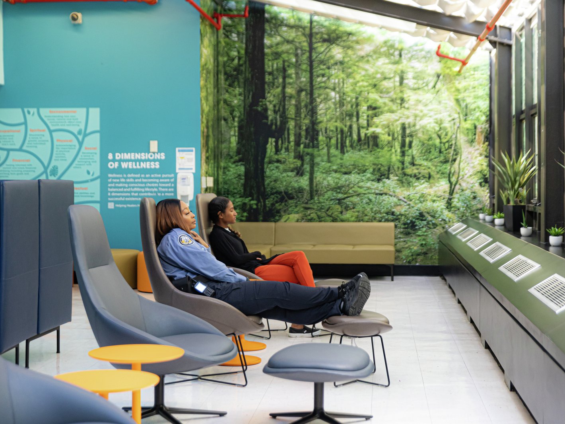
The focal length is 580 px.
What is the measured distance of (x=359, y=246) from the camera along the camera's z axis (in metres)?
8.08

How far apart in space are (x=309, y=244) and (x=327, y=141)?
1556mm

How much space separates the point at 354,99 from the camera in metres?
8.46

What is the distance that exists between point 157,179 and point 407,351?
426 cm

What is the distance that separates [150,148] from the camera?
7.49 m

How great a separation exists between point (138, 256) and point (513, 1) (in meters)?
5.06

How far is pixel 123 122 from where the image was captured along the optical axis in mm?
7508

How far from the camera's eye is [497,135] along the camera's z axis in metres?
7.66

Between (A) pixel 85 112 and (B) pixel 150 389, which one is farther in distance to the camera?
(A) pixel 85 112

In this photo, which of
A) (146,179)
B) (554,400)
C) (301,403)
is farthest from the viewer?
(146,179)

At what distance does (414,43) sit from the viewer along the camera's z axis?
27.4 feet

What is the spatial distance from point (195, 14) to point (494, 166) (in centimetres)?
455

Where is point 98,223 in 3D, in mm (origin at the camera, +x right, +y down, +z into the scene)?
(-1001, 62, 3151)

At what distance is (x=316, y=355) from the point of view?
2.75m

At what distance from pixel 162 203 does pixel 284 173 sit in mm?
4879

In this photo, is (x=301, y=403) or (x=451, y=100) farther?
(x=451, y=100)

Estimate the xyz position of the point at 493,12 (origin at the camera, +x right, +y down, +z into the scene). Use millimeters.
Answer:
(2468, -2331, 6791)

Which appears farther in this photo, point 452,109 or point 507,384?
point 452,109

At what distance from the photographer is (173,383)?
3.65 meters

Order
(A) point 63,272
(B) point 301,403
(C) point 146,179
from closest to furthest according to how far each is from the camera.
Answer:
(B) point 301,403, (A) point 63,272, (C) point 146,179

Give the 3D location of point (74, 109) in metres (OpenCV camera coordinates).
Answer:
(-2.72, -1.34, 7.56)

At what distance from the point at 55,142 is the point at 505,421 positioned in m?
6.47

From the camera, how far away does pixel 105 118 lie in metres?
7.53
